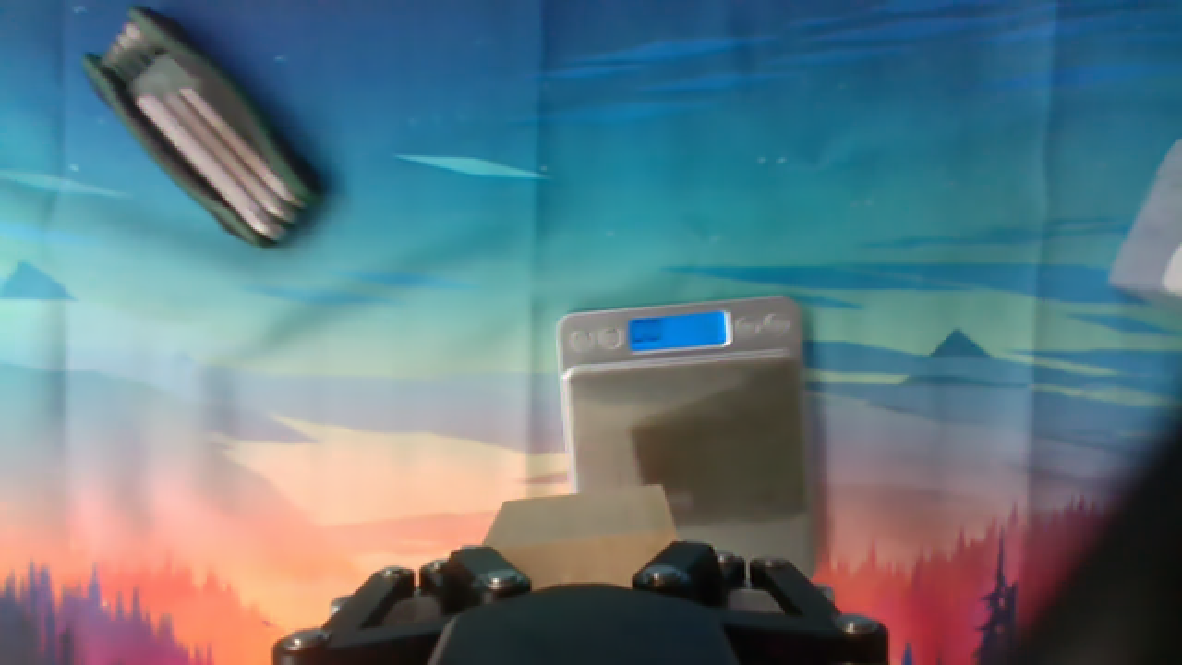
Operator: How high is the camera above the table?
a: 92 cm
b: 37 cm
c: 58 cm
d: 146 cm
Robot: b: 37 cm
